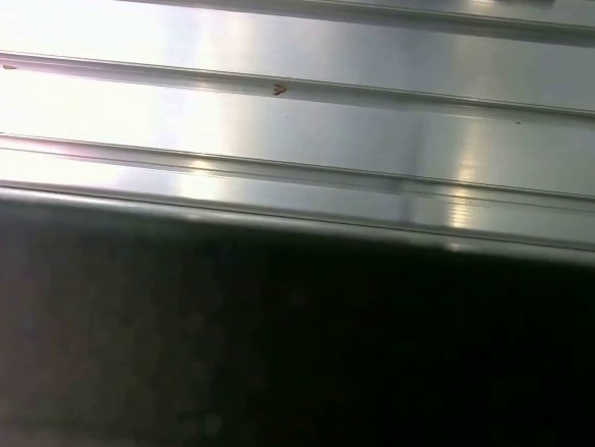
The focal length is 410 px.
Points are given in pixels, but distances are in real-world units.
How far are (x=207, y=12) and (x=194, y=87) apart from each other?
0.121 feet

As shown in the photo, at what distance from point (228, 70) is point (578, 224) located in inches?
7.22

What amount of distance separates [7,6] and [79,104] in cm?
5.9

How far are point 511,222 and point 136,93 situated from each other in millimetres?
192

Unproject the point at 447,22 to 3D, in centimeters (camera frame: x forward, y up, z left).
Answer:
(19.6, 9.7, -7.2)

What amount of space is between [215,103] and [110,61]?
0.056 meters

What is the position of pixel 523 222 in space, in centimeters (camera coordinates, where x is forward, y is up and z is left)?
(19.3, 0.0, -10.8)

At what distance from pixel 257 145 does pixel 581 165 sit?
0.155m

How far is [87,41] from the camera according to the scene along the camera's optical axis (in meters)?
0.198

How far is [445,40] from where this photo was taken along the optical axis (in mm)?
196

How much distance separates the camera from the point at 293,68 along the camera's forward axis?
7.77 inches

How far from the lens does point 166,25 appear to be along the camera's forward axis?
7.81 inches

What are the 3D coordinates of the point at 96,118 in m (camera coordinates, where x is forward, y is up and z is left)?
(0.197, 0.051, 0.099)

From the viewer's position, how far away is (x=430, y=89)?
196 mm

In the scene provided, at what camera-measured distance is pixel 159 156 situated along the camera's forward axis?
0.647ft

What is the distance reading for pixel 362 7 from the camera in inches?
7.77

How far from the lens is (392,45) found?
7.75 inches

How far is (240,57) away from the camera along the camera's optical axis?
198mm
